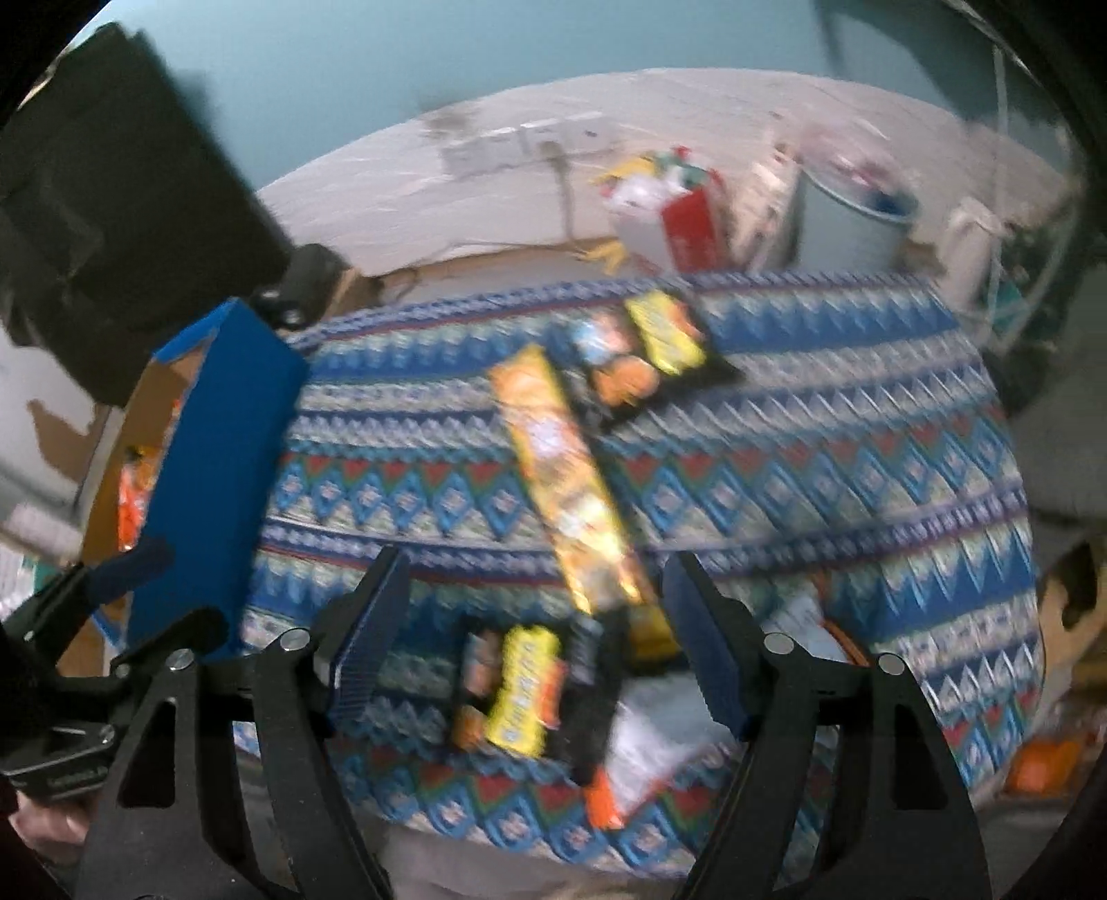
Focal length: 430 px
If you cropped rows off the top of the photo one at a time, which of the long yellow-orange snack pack or the silvery white wrapper would disappear first?
=> the long yellow-orange snack pack
If the camera faces along -z, as in OpenGL, which would have the larger z coordinate, the long yellow-orange snack pack or the silvery white wrapper?
=> the silvery white wrapper
Would it be incorrect to say the silvery white wrapper sits farther from the lens than the long yellow-orange snack pack?
=> yes
